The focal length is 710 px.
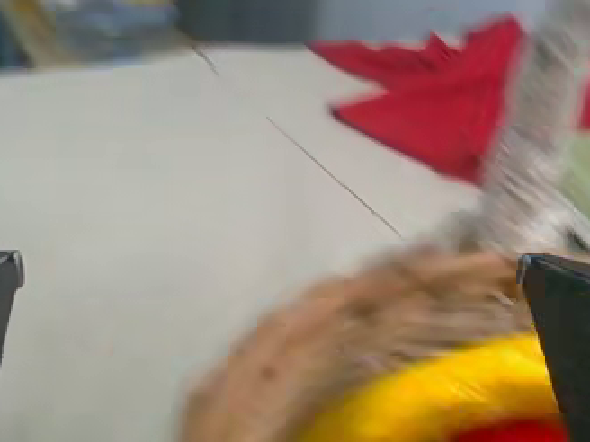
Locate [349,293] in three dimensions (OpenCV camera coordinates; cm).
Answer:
(1.4, 1.9, 19.1)

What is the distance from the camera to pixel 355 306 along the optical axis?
0.641 ft

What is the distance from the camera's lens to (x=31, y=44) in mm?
929

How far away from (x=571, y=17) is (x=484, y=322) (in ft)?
0.308

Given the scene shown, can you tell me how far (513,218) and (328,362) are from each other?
0.210 ft

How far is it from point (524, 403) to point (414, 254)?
49mm

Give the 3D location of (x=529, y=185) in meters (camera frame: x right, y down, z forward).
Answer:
(0.061, -0.009, 0.195)

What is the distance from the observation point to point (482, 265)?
20.7cm

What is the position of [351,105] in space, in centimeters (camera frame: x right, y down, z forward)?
(4.6, -9.6, 59.6)

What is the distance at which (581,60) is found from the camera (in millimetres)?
174

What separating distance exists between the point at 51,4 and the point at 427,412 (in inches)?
39.58

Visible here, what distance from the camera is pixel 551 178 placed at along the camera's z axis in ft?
0.637

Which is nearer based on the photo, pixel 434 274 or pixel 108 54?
pixel 434 274

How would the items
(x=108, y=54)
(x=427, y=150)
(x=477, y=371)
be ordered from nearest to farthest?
(x=477, y=371) → (x=427, y=150) → (x=108, y=54)

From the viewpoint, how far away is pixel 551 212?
0.664 ft

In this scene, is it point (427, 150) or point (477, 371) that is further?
point (427, 150)

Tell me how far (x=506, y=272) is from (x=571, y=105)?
0.170ft

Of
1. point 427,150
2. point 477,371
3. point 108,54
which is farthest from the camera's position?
point 108,54

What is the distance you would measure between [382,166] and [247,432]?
0.370 m

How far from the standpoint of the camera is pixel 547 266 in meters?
0.102

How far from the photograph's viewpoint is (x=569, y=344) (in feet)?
0.310

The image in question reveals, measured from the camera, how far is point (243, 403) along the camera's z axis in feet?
0.531
